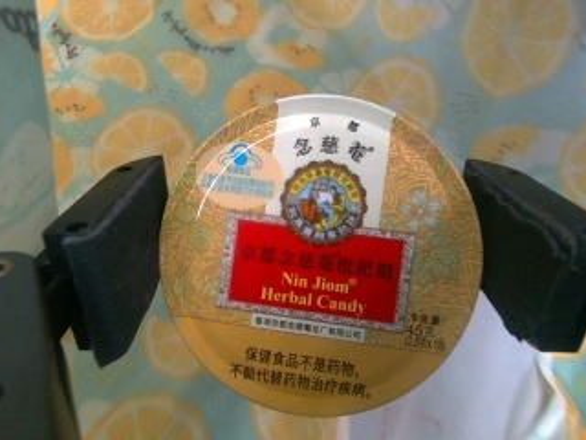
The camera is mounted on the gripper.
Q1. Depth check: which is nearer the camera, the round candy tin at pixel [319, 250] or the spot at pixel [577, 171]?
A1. the round candy tin at pixel [319, 250]

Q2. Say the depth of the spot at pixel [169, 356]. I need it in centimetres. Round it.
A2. 16 cm

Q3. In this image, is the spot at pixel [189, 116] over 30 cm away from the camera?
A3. no

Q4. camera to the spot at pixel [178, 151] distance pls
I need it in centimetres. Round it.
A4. 19 cm

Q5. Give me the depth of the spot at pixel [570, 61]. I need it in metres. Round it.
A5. 0.16 m

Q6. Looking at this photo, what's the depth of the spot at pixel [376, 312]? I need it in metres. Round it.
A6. 0.08 m

